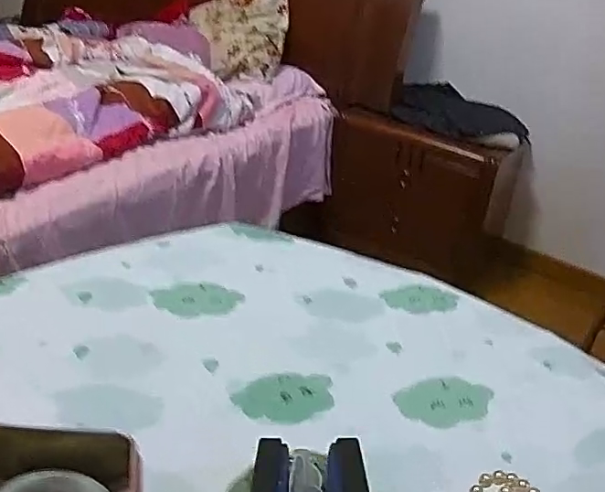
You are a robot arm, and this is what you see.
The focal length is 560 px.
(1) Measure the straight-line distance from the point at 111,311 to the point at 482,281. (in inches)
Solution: about 62.4 inches
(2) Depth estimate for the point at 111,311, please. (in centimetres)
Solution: about 39.7 centimetres
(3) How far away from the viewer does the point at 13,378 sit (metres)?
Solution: about 0.320 metres
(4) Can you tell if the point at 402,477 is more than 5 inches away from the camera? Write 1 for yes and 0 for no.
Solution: 1
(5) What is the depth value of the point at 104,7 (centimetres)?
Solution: about 218.4 centimetres
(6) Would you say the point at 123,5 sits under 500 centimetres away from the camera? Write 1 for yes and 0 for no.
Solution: 1
